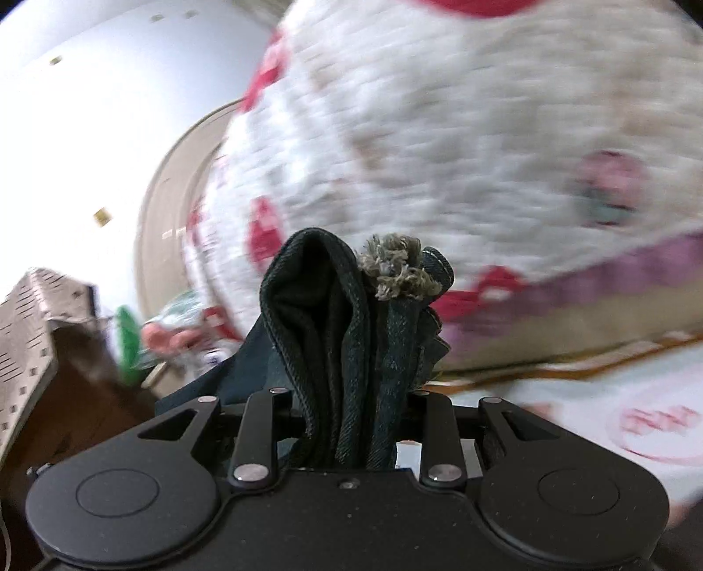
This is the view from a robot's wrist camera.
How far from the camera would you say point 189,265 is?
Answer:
~82.6 cm
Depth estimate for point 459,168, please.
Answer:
~26.4 cm
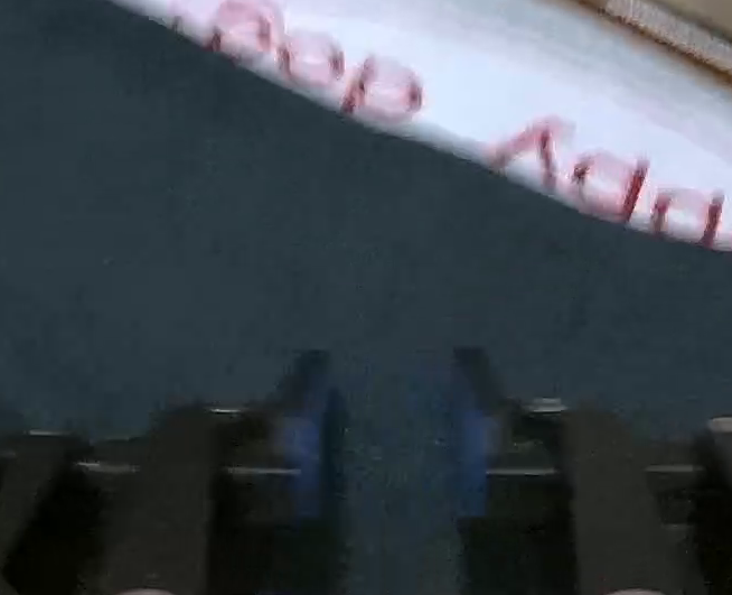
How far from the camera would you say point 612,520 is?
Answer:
~7.2 cm
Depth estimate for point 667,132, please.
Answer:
~29.7 cm
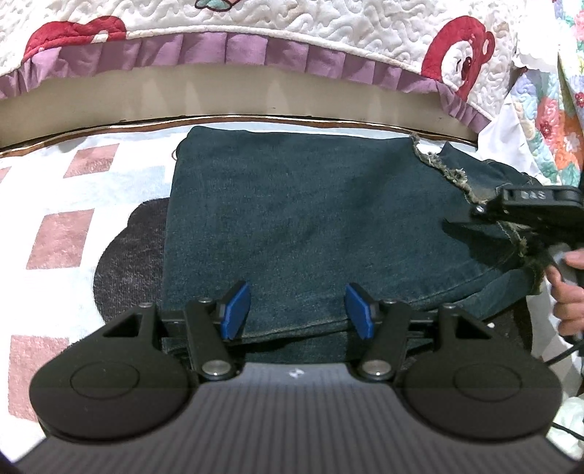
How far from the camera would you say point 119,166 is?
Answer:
~26.2 cm
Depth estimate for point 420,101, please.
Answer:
~43.9 cm
